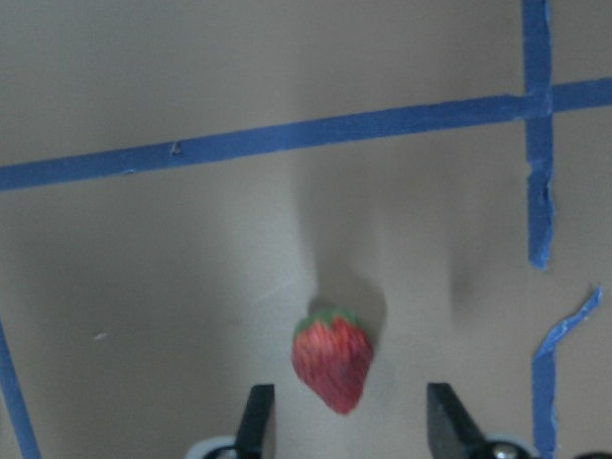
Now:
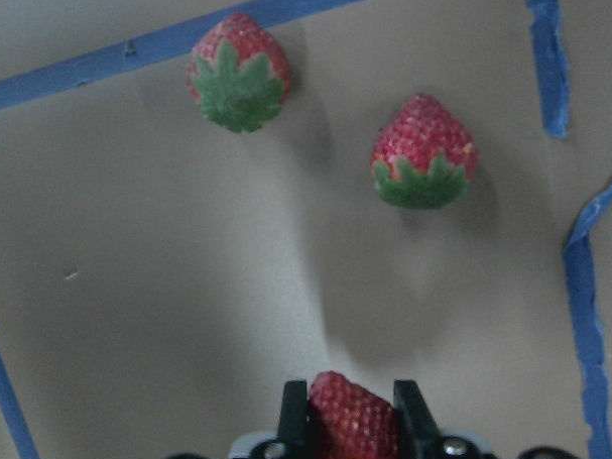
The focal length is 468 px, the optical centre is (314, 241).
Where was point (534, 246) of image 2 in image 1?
[509, 353]
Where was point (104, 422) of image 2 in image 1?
out of view
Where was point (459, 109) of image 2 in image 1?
[459, 236]
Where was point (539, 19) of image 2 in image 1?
[536, 172]
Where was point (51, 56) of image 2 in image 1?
[102, 145]
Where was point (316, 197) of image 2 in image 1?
[328, 293]
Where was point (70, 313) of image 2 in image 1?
[95, 366]
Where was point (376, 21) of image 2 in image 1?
[398, 156]
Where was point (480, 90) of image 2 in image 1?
[479, 223]
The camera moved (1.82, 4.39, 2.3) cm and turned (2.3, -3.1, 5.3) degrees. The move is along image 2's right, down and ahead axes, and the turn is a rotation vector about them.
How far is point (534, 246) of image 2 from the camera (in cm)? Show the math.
In image 1: (509, 353)
Lens distortion: small
Corrected for the turn = (509, 353) rotated by (-2.3, 3.1, -5.3) degrees = (552, 356)
Disparity in y = 356 − 246 = 110 px
Pixels from centre = 356 − 241 = 115 px
Depth = (focal length × move down − pixels from centre × move ahead) ÷ disparity = (468 × 4.39 − 115 × 2.3) ÷ 110 = (2054.52 − 264.5) ÷ 110 = 1790.02 ÷ 110 = 16.3 cm
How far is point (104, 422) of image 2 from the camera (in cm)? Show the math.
In image 1: out of view, so can't triangulate
Depth ≈ 19.8 cm
